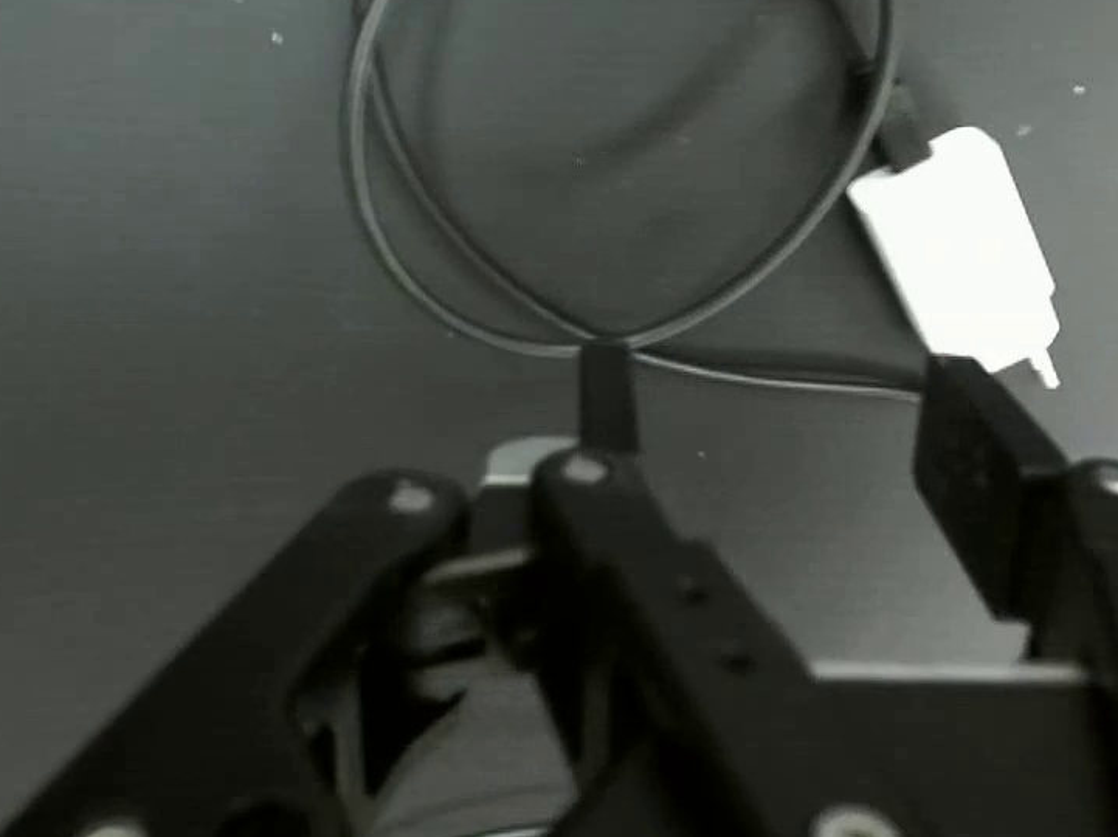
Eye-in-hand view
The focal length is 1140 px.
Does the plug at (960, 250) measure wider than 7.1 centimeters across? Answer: No
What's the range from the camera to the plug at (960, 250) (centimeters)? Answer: Roughly 31.8 centimeters
